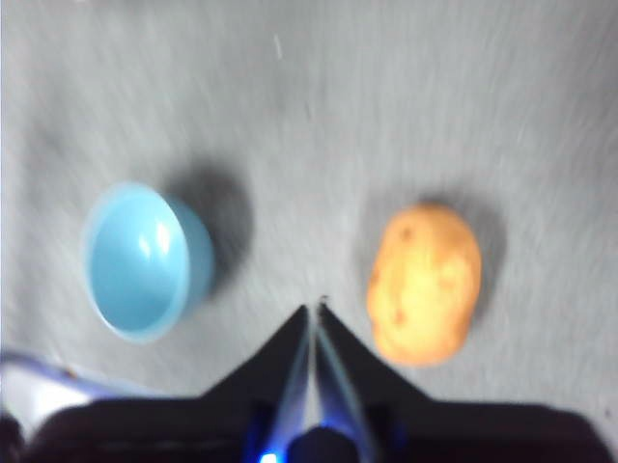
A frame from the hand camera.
Question: How wide should I open the fingers to get around the potato at pixel [424, 284]?
[A] 0.061 metres [B] 0.165 metres [C] 0.100 metres
Answer: A

Question: Could you tell me how long the potato at pixel [424, 284] is in the real world?
[A] 0.046 metres [B] 0.095 metres
Answer: B

Question: I'm trying to figure out if the bowl at pixel [145, 261] or the potato at pixel [424, 284] is closer to the camera. Which?
[A] the potato [B] the bowl
Answer: A

Question: Next, the distance between the bowl at pixel [145, 261] and the potato at pixel [424, 284].
[A] 0.127 metres [B] 0.587 metres [C] 0.273 metres
Answer: C

